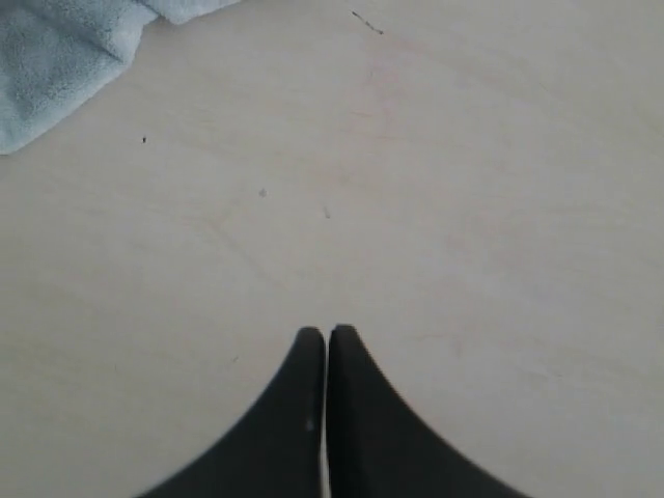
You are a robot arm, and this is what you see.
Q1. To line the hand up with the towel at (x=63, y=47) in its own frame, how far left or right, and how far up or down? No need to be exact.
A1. Left 15 centimeters, up 7 centimeters

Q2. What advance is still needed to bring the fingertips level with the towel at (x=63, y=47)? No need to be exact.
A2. 22 centimeters

